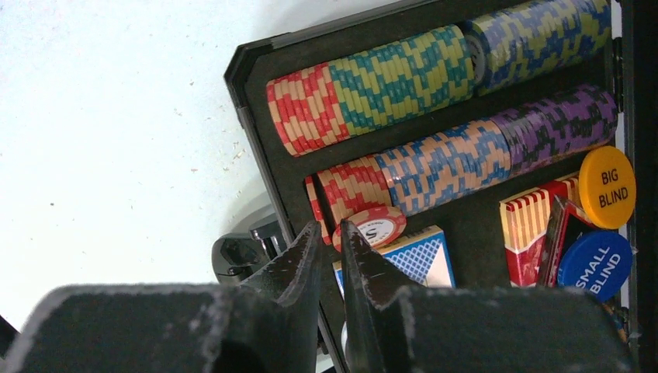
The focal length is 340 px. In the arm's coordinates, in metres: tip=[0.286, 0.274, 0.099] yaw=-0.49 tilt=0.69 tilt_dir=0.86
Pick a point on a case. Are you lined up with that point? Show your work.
Case: pixel (268, 58)
Spot straight below the gripper: (324, 214)
Gap right in the picture ≈ -0.025 m
Gap up in the picture ≈ 0.074 m
Picture right, in the arm's axes = (cos(yaw), sin(yaw)) = (cos(-0.49), sin(-0.49)) = (0.882, -0.471)
Picture up, in the arm's axes = (-sin(yaw), cos(yaw)) = (0.471, 0.882)
Move = gap right * picture right + gap up * picture up = -0.025 * (0.882, -0.471) + 0.074 * (0.471, 0.882) = (0.013, 0.077) m
Goal = tip + move = (0.286, 0.274) + (0.013, 0.077) = (0.299, 0.351) m
Distance to move = sqrt(0.013^2 + 0.077^2) = 0.078 m
Lined up (within 0.02 m)? 0.078 >= 0.02, so no
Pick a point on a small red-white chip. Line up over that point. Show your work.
Small red-white chip: pixel (380, 221)
Spot straight below the gripper: (324, 214)
Gap right in the picture ≈ 0.026 m
Gap up in the picture ≈ -0.003 m
Picture right, in the arm's axes = (cos(yaw), sin(yaw)) = (cos(-0.49), sin(-0.49)) = (0.882, -0.471)
Picture up, in the arm's axes = (-sin(yaw), cos(yaw)) = (0.471, 0.882)
Move = gap right * picture right + gap up * picture up = 0.026 * (0.882, -0.471) + (-0.003) * (0.471, 0.882) = (0.022, -0.015) m
Goal = tip + move = (0.286, 0.274) + (0.022, -0.015) = (0.308, 0.259) m
Distance to move = sqrt(0.022^2 + (-0.015)^2) = 0.027 m
Lined up already (within 0.02 m)? 0.027 >= 0.02, so no
